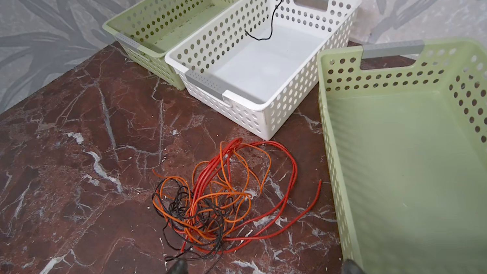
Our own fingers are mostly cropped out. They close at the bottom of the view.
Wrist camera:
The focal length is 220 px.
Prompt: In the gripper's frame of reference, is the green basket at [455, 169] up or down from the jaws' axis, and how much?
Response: down 6.7 cm

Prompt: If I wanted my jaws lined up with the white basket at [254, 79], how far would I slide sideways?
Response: left 1.1 cm

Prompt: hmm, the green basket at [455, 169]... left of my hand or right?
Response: right

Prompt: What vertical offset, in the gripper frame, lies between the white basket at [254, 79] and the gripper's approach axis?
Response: up 0.1 cm

